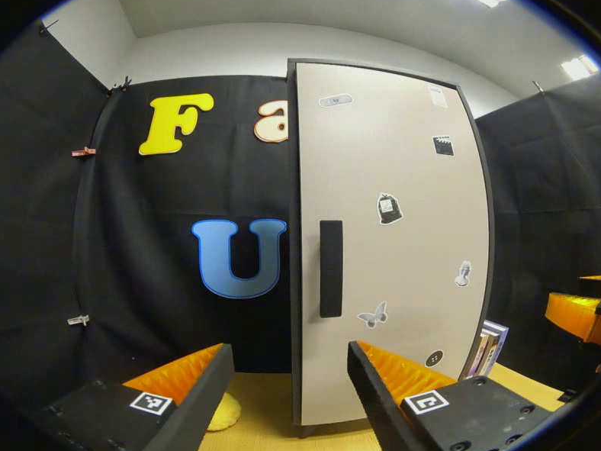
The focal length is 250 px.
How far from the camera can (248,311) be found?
777mm

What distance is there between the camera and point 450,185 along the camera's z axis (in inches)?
14.55

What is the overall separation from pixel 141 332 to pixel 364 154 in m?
0.99

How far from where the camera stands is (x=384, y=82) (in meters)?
0.38

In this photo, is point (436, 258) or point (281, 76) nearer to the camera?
point (436, 258)

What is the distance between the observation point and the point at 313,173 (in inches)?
13.77

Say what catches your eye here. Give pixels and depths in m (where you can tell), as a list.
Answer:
- dark vertical handle (330,268): 0.339 m
- wooden tabletop (268,449)

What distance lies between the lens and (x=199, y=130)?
0.81m

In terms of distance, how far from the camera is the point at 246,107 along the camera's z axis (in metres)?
0.87

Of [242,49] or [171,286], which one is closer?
[171,286]

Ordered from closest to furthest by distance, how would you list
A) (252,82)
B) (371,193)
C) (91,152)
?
1. (371,193)
2. (91,152)
3. (252,82)

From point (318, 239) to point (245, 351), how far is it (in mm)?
692

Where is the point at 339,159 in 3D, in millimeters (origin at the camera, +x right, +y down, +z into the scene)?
(60, -114, 355)

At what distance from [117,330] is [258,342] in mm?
570

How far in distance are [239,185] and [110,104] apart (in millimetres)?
797

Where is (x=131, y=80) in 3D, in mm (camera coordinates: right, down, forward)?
(-813, -822, 773)

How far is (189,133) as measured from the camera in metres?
0.80

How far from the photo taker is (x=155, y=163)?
761 millimetres
